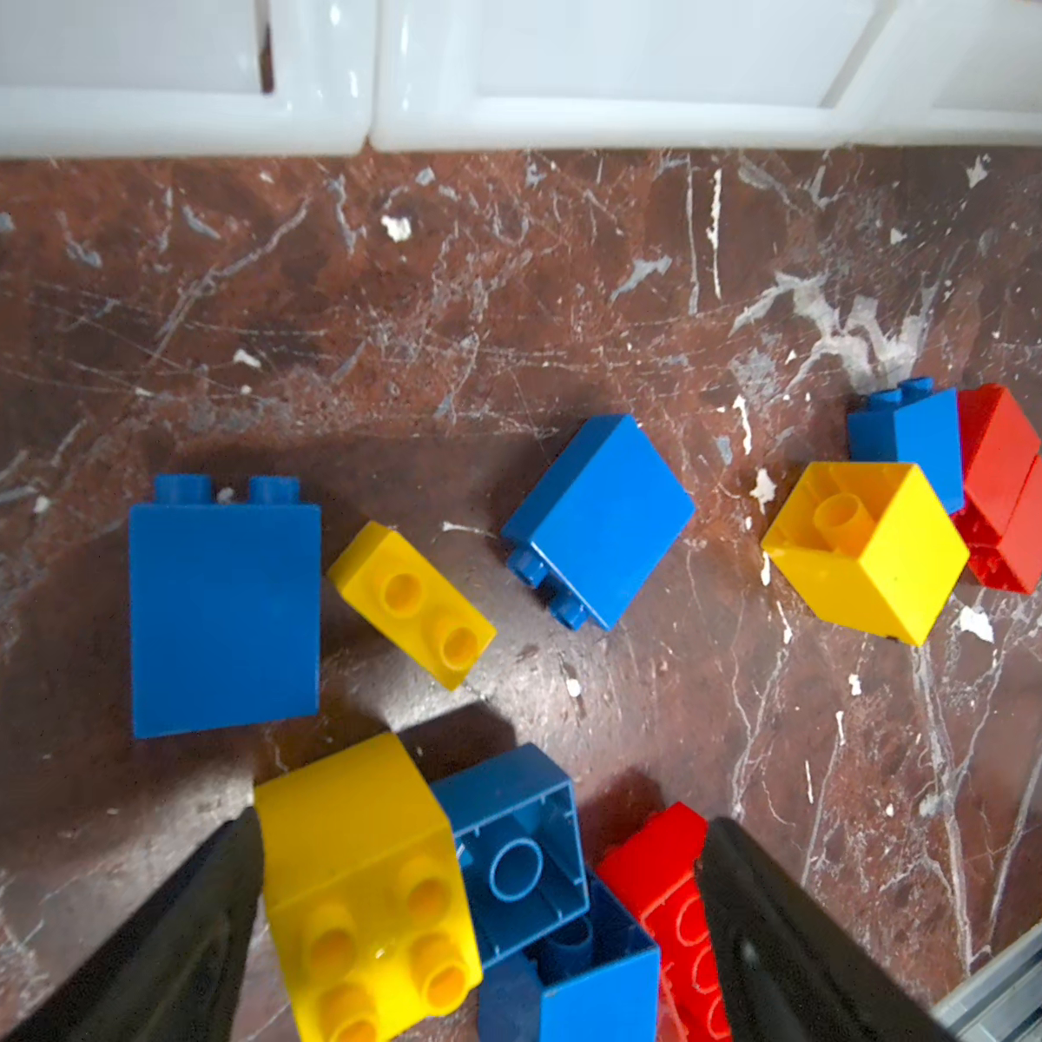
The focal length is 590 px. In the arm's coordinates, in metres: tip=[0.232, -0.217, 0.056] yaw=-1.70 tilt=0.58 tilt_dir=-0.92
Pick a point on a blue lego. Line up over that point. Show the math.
Blue lego: at (224, 562)
Spot straight below the gripper: (449, 810)
Gap right in the picture ~ -0.036 m
Gap up in the picture ~ 0.042 m
Picture right, in the arm's axes = (cos(yaw), sin(yaw)) = (cos(-1.70), sin(-1.70)) = (-0.129, -0.992)
Picture up, in the arm's axes = (-sin(yaw), cos(yaw)) = (0.992, -0.129)
Move = gap right * picture right + gap up * picture up = -0.036 * (-0.129, -0.992) + 0.042 * (0.992, -0.129) = (0.046, 0.030) m
Target = tip + move = (0.232, -0.217) + (0.046, 0.030) = (0.278, -0.187) m
Length of the move = sqrt(0.046**2 + 0.030**2) = 0.055 m
Lined up to begin with (within 0.02 m)? 0.055 >= 0.02, so no
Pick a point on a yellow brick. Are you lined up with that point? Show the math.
Yellow brick: at (363, 884)
Spot straight below the gripper: (449, 810)
Gap right in the picture ~ -0.017 m
Gap up in the picture ~ -0.005 m
Picture right, in the arm's axes = (cos(yaw), sin(yaw)) = (cos(-1.70), sin(-1.70)) = (-0.129, -0.992)
Picture up, in the arm's axes = (-sin(yaw), cos(yaw)) = (0.992, -0.129)
Move = gap right * picture right + gap up * picture up = -0.017 * (-0.129, -0.992) + (-0.005) * (0.992, -0.129) = (-0.003, 0.018) m
Target = tip + move = (0.232, -0.217) + (-0.003, 0.018) = (0.229, -0.199) m
Length of the move = sqrt((-0.003)**2 + 0.018**2) = 0.018 m
Lined up (within 0.02 m)? 0.018 < 0.02, so yes
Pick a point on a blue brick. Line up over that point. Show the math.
Blue brick: at (508, 801)
Spot straight below the gripper: (449, 810)
Gap right in the picture ~ 0.018 m
Gap up in the picture ~ -0.009 m
Picture right, in the arm's axes = (cos(yaw), sin(yaw)) = (cos(-1.70), sin(-1.70)) = (-0.129, -0.992)
Picture up, in the arm's axes = (-sin(yaw), cos(yaw)) = (0.992, -0.129)
Move = gap right * picture right + gap up * picture up = 0.018 * (-0.129, -0.992) + (-0.009) * (0.992, -0.129) = (-0.011, -0.017) m
Target = tip + move = (0.232, -0.217) + (-0.011, -0.017) = (0.221, -0.234) m
Length of the move = sqrt((-0.011)**2 + (-0.017)**2) = 0.02025 m
Lined up to begin with (within 0.02 m)? 0.02025 >= 0.02, so no
